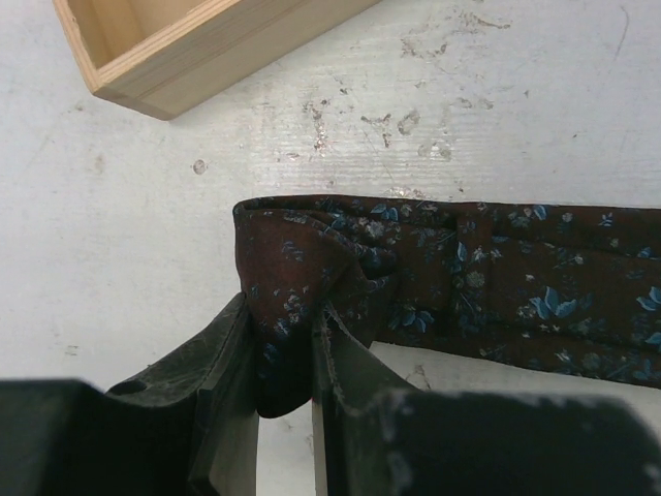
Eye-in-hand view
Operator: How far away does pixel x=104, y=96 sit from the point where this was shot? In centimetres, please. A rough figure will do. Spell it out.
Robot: Seventeen centimetres
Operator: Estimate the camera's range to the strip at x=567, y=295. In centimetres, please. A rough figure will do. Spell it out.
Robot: Seventeen centimetres
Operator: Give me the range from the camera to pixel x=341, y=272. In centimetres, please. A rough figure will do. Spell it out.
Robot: Thirteen centimetres
